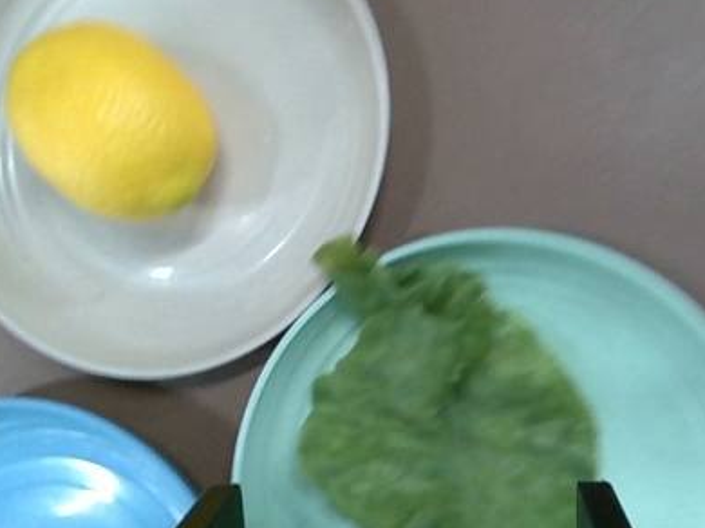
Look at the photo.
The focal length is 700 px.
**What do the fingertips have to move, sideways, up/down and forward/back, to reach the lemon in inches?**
4.1 inches left / 3.7 inches up / 3.1 inches forward

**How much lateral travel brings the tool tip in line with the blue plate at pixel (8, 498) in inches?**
6.9 inches left

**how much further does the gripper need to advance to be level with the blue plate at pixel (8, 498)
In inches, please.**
About 4.8 inches

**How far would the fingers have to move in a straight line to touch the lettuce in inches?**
About 3.6 inches

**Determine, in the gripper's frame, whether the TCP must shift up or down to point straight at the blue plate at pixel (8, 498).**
Down

